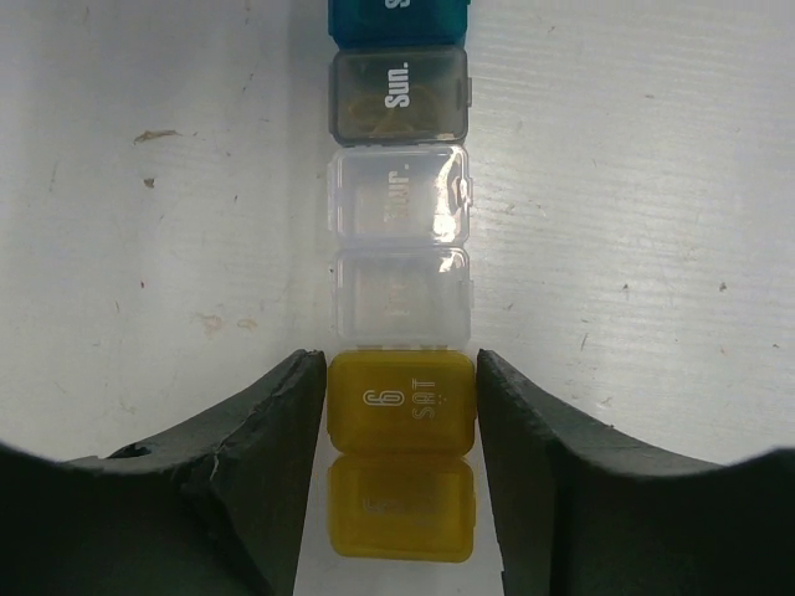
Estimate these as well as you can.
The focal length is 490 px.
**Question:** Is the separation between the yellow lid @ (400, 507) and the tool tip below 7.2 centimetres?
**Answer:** Yep.

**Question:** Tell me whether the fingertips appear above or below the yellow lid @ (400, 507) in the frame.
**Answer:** The fingertips appear above the yellow lid @ (400, 507) in the frame.

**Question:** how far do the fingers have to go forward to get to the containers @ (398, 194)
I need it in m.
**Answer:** About 0.029 metres, forward only.

